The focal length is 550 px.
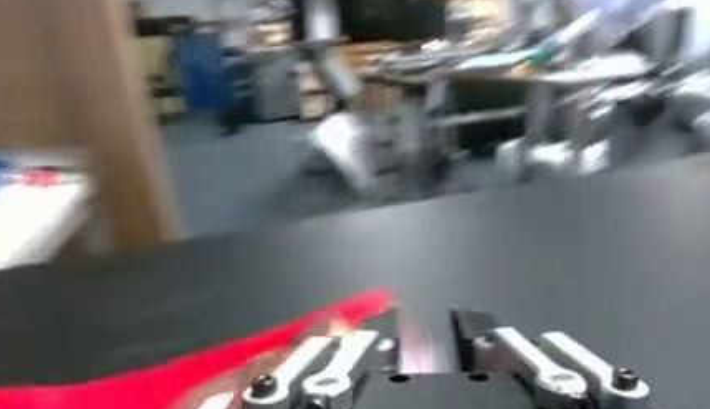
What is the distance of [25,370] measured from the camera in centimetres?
40.7

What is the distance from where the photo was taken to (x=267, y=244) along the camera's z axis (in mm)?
577

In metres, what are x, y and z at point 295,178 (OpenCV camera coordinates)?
(-0.418, -0.192, 3.983)

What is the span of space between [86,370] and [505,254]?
344mm

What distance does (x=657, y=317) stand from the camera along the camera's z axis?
36.7 centimetres

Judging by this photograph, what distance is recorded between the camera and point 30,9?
1255mm

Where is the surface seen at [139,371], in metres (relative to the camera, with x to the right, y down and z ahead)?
(-0.144, 0.112, 0.382)

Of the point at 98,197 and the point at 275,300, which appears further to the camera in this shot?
the point at 98,197

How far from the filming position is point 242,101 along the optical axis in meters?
6.647

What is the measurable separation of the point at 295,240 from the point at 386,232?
9.5 centimetres

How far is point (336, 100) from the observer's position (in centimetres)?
403.7

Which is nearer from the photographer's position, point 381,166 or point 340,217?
point 340,217

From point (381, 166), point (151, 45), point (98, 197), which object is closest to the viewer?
point (98, 197)

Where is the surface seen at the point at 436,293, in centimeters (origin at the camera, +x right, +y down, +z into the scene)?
(6.6, 7.2, 43.7)

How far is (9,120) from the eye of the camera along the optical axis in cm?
129.0

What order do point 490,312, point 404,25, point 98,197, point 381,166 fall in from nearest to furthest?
point 490,312 → point 98,197 → point 404,25 → point 381,166

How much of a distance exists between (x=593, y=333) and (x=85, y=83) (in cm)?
113.9

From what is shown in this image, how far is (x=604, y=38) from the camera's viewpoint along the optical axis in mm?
1688

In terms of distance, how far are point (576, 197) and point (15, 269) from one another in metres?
0.606

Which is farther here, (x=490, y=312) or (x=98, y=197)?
(x=98, y=197)

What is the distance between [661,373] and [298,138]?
504.0 centimetres

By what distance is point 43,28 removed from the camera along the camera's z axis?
1.275 m

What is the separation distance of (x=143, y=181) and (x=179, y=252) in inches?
20.08
